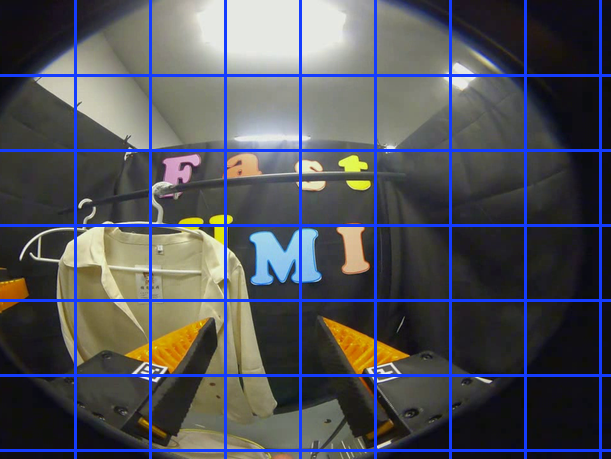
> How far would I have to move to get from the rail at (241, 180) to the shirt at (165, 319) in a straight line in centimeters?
34.4 cm
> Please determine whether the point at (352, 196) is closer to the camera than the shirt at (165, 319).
no
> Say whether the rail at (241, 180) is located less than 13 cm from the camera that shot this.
no
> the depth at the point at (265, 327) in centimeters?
85.2 cm
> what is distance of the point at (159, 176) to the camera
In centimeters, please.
99.4 cm
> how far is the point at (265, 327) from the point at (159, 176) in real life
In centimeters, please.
117.5 cm
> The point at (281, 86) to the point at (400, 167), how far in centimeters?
173.0 cm
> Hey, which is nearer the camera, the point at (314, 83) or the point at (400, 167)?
the point at (400, 167)
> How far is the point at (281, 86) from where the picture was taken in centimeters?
173.0 cm
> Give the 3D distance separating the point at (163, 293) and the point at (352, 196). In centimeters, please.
103.3 cm
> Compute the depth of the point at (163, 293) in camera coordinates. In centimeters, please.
30.5 cm
